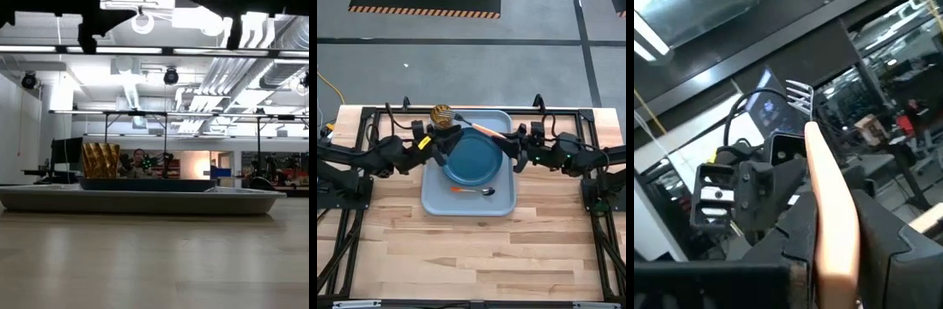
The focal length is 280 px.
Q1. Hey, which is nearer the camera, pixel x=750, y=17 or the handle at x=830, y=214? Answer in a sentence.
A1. Pixel x=750, y=17 and the handle at x=830, y=214 differ in depth, and the closer of them is the handle at x=830, y=214.

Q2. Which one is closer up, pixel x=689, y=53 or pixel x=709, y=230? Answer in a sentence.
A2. In the depth comparison of pixel x=689, y=53 and pixel x=709, y=230, the closer one is pixel x=709, y=230.

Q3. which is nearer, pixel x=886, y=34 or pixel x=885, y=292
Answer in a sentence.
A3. Of pixel x=886, y=34 and pixel x=885, y=292, nearest the camera position is pixel x=885, y=292.

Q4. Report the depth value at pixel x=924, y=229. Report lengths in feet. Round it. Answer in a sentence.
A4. Pixel x=924, y=229 has a depth from the camera of 2 feet.

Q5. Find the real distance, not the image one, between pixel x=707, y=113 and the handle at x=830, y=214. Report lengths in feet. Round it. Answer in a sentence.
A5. The segment joining pixel x=707, y=113 and the handle at x=830, y=214 has a length of 11 feet.

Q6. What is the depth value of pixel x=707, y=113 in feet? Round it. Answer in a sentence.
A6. Pixel x=707, y=113 appears at a camera distance of 11 feet.

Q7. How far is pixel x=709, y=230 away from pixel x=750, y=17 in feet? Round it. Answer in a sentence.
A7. The Euclidean distance from pixel x=709, y=230 to pixel x=750, y=17 measures 12 feet.

